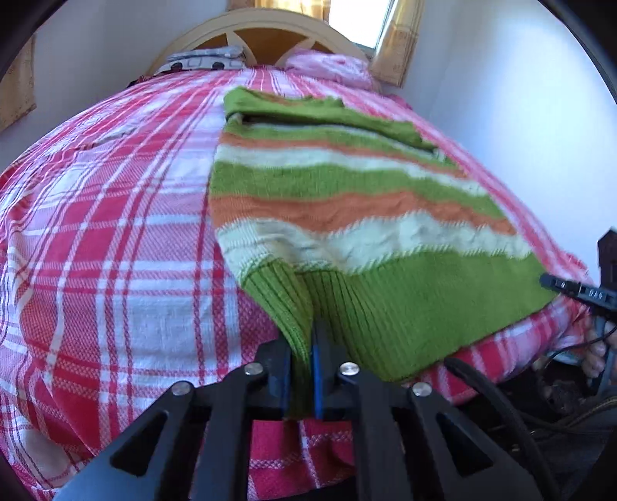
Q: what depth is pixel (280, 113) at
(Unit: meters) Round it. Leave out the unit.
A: 0.27
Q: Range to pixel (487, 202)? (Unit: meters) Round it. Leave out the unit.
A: 0.26
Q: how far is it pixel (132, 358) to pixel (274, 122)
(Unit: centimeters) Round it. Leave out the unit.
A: 30
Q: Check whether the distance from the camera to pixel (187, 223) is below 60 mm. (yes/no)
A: No
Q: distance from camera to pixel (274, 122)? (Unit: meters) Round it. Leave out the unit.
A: 0.28
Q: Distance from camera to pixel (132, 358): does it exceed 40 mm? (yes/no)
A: Yes
